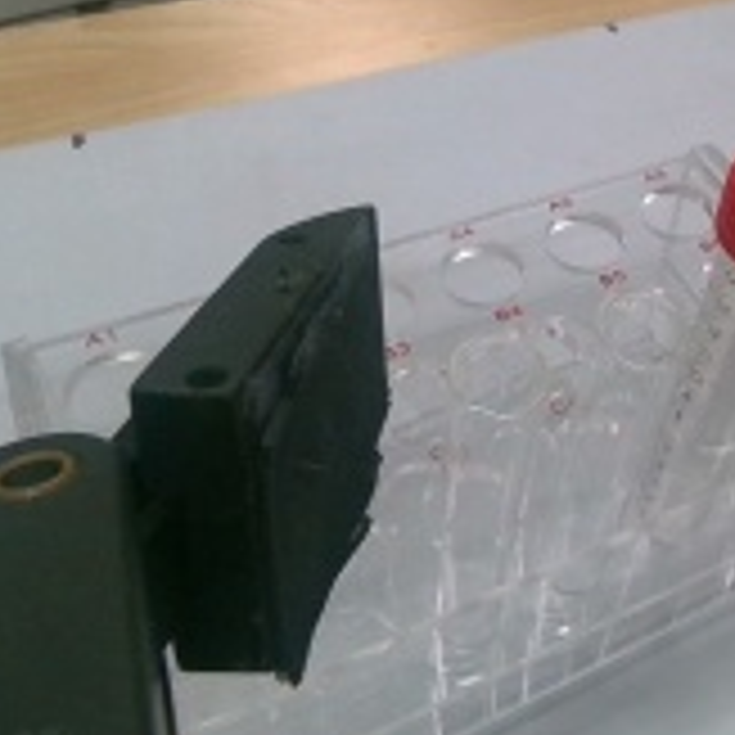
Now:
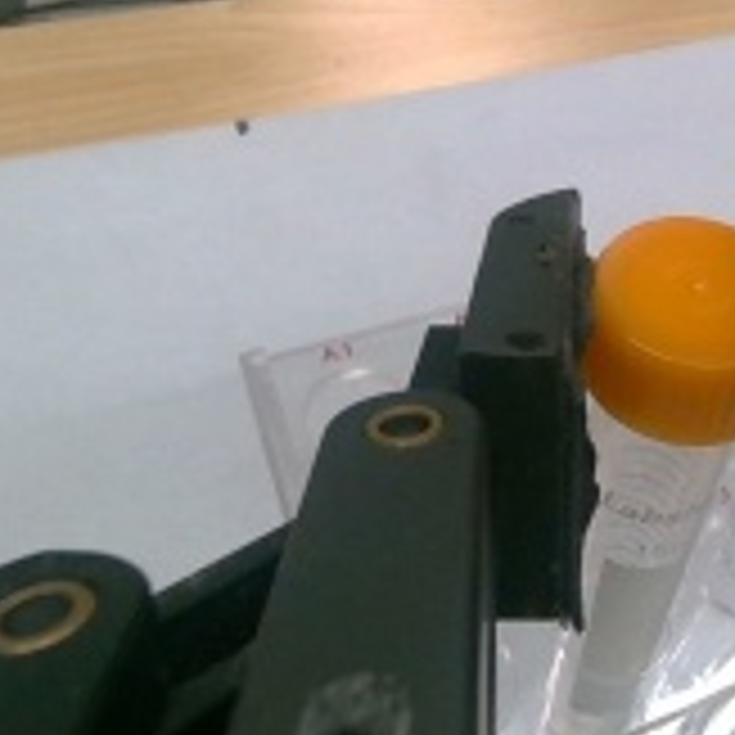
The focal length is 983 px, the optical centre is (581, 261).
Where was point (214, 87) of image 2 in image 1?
[58, 104]
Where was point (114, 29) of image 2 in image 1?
out of view
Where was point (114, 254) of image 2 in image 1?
out of view
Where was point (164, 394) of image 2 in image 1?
out of view
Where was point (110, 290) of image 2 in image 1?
out of view
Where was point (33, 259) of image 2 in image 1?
out of view
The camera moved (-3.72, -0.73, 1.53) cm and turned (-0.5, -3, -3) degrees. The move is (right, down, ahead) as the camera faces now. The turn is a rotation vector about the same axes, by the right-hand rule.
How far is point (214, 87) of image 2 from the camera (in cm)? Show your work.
Same point in image 1: (58, 104)
Lens distortion: small
Without the rotation = (58, 104) rotated by (0.5, 3, 3) degrees = (130, 74)
Parallax in x = 130 - 214 = -84 px
Pixels from centre = 130 - 581 = -451 px
Depth = (focal length · move right - pixels from centre · move ahead) / parallax = (983 · (-3.72) - (-451) · 1.53) / (-84) = (-3656.76 - (-690.03)) / (-84) = -2966.73 / (-84) = 35.3 cm
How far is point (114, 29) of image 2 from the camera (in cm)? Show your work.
Same point in image 1: out of view, so can't triangulate
Depth by eye ≈ 37.0 cm
